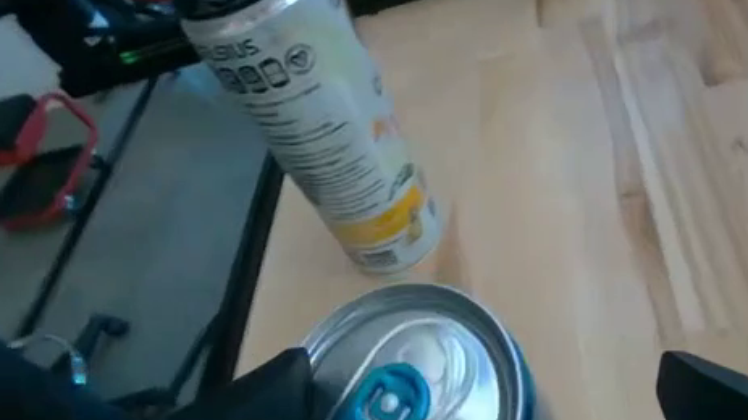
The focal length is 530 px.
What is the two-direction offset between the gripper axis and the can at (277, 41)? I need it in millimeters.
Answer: Left by 68 mm; up by 71 mm
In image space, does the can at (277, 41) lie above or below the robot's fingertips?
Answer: Above
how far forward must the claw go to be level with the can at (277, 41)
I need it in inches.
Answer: 4.0 in
